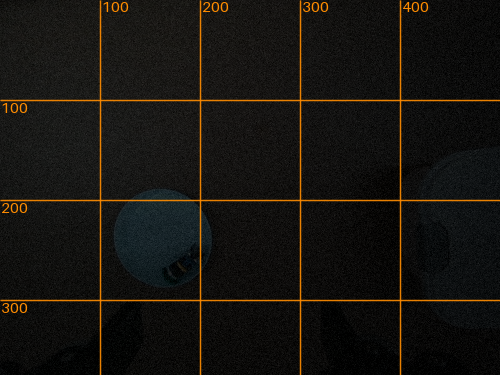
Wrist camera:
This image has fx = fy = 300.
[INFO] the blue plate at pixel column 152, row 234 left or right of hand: left
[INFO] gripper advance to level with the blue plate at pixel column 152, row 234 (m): 0.406
